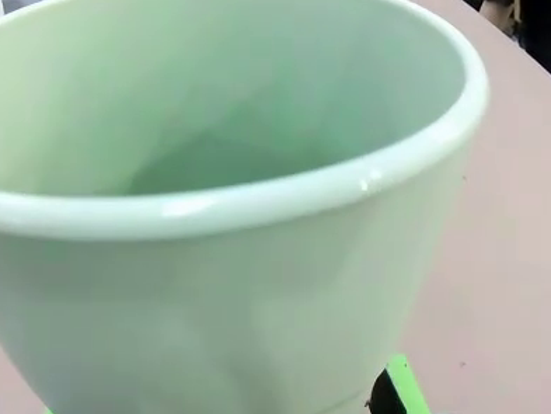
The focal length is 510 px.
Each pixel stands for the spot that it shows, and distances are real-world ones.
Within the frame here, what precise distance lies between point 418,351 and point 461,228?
0.313 feet

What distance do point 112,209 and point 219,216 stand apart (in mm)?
10

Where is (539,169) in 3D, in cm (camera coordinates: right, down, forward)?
(19.1, -2.7, 33.5)

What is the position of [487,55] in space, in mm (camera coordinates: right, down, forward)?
(233, -163, 507)

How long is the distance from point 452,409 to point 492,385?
24 millimetres

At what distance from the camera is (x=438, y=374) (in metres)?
0.207

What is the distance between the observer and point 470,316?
0.232 metres

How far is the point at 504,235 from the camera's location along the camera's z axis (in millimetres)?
279

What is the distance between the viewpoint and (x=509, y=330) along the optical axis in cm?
22.5

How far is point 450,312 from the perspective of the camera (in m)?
0.235

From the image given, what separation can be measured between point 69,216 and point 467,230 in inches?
10.65

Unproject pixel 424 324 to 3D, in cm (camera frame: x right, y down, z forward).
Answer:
(7.1, 5.5, 23.0)

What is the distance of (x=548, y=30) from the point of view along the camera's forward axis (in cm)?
167.4

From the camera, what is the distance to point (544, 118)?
39.9 cm

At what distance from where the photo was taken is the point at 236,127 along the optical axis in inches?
4.76

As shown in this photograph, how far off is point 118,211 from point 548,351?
0.760ft

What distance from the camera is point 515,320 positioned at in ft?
0.753
